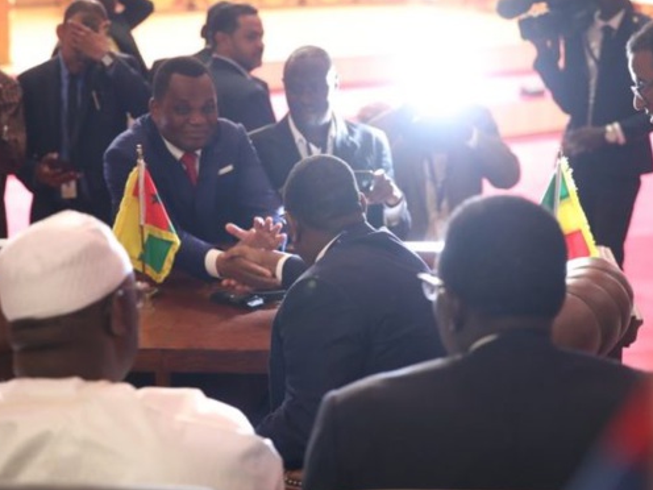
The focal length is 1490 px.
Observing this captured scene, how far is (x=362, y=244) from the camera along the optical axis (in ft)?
10.9

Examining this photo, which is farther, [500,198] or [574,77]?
[574,77]

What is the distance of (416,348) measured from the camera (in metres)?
3.21

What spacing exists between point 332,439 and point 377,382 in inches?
4.1

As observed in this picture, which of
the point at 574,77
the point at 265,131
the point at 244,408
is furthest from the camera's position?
the point at 574,77

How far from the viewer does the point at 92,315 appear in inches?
91.1

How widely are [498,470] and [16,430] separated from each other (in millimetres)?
722

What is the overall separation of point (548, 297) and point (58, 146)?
3811 millimetres

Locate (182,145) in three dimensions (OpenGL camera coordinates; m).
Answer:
(-0.45, 0.31, -4.62)

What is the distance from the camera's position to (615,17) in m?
6.11

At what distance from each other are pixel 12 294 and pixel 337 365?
39.0 inches

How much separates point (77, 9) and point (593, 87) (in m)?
2.12

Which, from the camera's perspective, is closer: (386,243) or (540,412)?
(540,412)

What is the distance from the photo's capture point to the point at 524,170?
1034 centimetres

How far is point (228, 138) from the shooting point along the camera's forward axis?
4.71 m

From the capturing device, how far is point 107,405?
87.8 inches

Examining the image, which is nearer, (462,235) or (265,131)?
(462,235)

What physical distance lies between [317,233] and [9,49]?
9.57 m

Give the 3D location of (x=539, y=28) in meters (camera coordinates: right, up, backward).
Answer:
(0.89, 0.91, -6.28)

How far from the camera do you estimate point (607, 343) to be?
3387 millimetres

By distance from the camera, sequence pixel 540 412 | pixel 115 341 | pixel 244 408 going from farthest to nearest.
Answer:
pixel 244 408 > pixel 115 341 > pixel 540 412

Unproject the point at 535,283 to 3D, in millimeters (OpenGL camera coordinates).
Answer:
(291, -54, -2083)

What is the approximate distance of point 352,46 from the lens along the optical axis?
13.7 m
